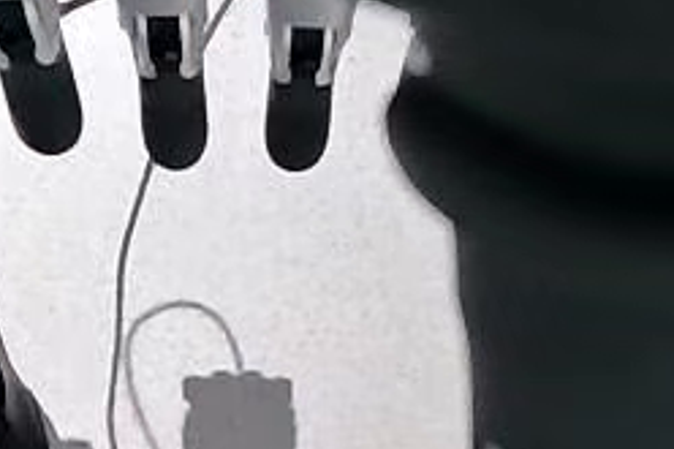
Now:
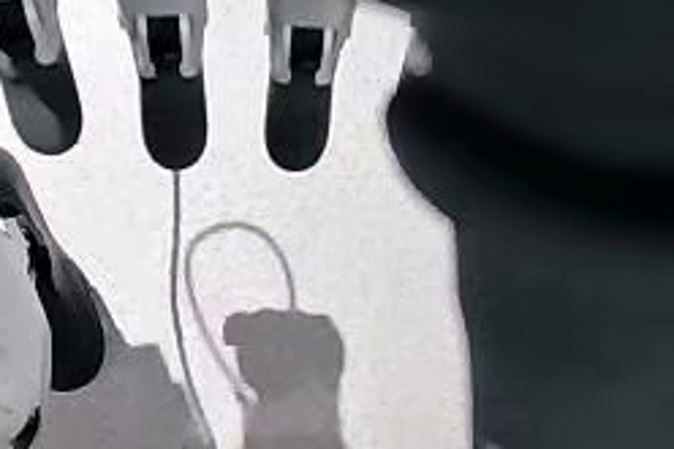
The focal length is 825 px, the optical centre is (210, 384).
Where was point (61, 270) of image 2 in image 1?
[15, 399]
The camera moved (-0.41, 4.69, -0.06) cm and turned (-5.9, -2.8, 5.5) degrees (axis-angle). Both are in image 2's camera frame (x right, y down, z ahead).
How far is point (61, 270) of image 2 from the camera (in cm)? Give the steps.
In image 1: (15, 399)
Lens distortion: small
Corrected for the turn = (15, 399) rotated by (5.9, 2.8, -5.5) degrees = (55, 331)
Disparity in y = 331 - 270 = 61 px
Pixels from centre = 331 - 384 = -53 px
Depth = (focal length * move down - pixels from centre * move ahead) / disparity = (825 * 4.69 - (-53) * (-0.06)) / 61 = (3869.25 - 3.18) / 61 = 3866.07 / 61 = 63.4 cm
